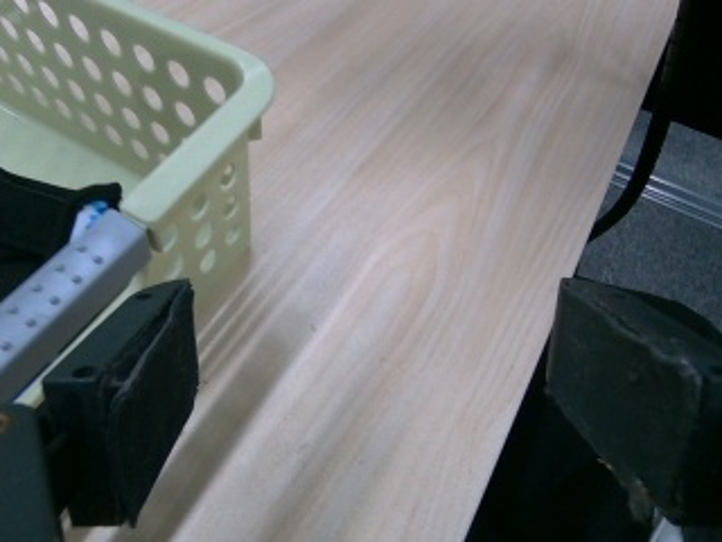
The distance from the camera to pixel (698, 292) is 108 centimeters.
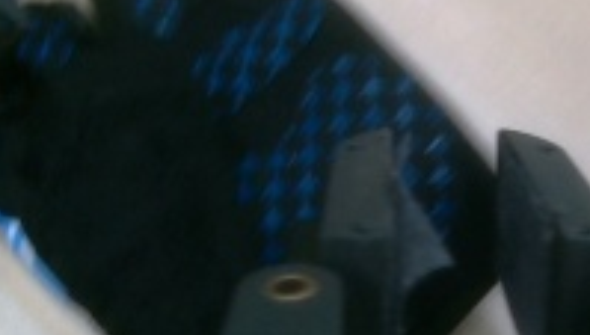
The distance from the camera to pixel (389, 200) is 8 centimeters.
